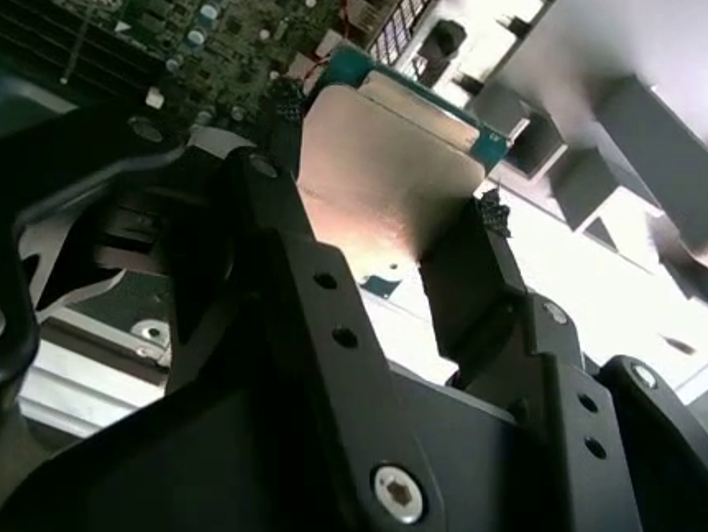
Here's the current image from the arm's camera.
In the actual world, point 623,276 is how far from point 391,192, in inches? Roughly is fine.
~14 in.
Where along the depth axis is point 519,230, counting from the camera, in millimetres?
~425 mm.
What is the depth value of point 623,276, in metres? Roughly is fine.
~0.45 m.
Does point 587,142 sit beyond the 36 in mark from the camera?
No.
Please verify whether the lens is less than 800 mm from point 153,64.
Yes.
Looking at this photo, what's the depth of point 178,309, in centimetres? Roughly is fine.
~10 cm.
